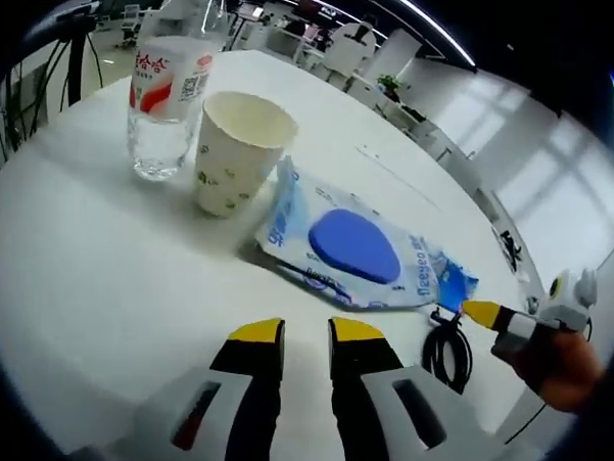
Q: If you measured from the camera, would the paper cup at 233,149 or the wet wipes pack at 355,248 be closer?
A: The paper cup.
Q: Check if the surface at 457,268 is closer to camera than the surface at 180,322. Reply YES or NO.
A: NO.
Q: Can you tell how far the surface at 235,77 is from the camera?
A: ~361 mm.
